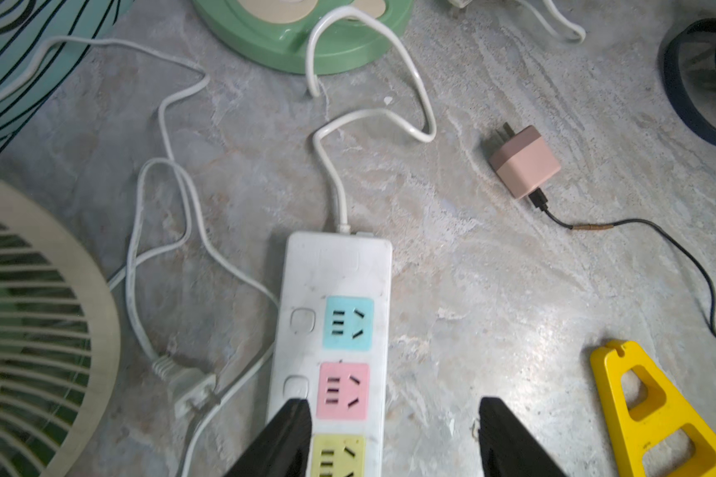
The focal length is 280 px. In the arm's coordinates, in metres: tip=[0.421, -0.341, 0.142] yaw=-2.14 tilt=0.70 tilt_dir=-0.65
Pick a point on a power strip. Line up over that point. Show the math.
Power strip: at (330, 341)
Spot straight below the gripper: (384, 365)
Gap right in the image ≈ -0.037 m
Gap up in the image ≈ 0.015 m
Image right, in the arm's axes = (cos(yaw), sin(yaw)) = (cos(-2.14), sin(-2.14)) = (-0.539, -0.842)
Image up, in the arm's axes = (-sin(yaw), cos(yaw)) = (0.842, -0.539)
Move = gap right · image right + gap up · image up = -0.037 · (-0.539, -0.842) + 0.015 · (0.842, -0.539) = (0.033, 0.023) m
Goal = tip + move = (0.421, -0.341) + (0.033, 0.023) = (0.454, -0.318) m
Distance to move = √(0.033² + 0.023²) = 0.040 m
Lined up to begin with (within 0.02 m)? 0.040 ≥ 0.02, so no
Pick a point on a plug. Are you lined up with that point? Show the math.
Plug: at (525, 163)
Spot straight below the gripper: (384, 365)
Gap right in the image ≈ 0.120 m
Gap up in the image ≈ 0.150 m
Image right, in the arm's axes = (cos(yaw), sin(yaw)) = (cos(-2.14), sin(-2.14)) = (-0.539, -0.842)
Image up, in the arm's axes = (-sin(yaw), cos(yaw)) = (0.842, -0.539)
Move = gap right · image right + gap up · image up = 0.120 · (-0.539, -0.842) + 0.150 · (0.842, -0.539) = (0.062, -0.182) m
Goal = tip + move = (0.421, -0.341) + (0.062, -0.182) = (0.483, -0.523) m
Distance to move = √(0.062² + (-0.182)²) = 0.192 m
Lined up (within 0.02 m)? 0.192 ≥ 0.02, so no
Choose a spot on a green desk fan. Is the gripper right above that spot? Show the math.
Green desk fan: at (264, 28)
Spot straight below the gripper: (384, 365)
Gap right in the image ≈ -0.101 m
Gap up in the image ≈ 0.253 m
Image right, in the arm's axes = (cos(yaw), sin(yaw)) = (cos(-2.14), sin(-2.14)) = (-0.539, -0.842)
Image up, in the arm's axes = (-sin(yaw), cos(yaw)) = (0.842, -0.539)
Move = gap right · image right + gap up · image up = -0.101 · (-0.539, -0.842) + 0.253 · (0.842, -0.539) = (0.267, -0.051) m
Goal = tip + move = (0.421, -0.341) + (0.267, -0.051) = (0.688, -0.392) m
Distance to move = √(0.267² + (-0.051)²) = 0.272 m
Lined up (within 0.02 m)? 0.272 ≥ 0.02, so no
